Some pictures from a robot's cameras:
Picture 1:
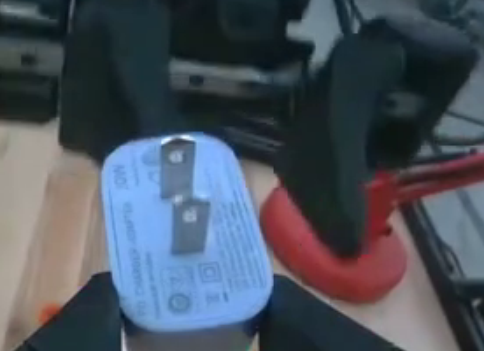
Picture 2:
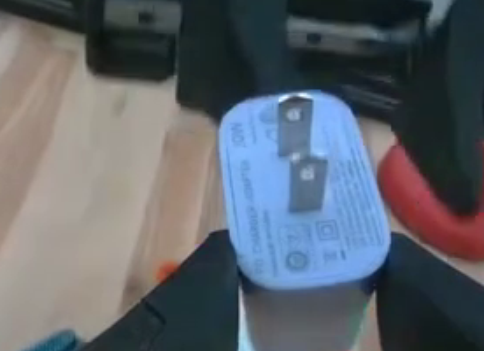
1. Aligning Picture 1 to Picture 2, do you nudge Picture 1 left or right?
right
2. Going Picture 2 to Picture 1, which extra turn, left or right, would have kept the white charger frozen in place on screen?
left
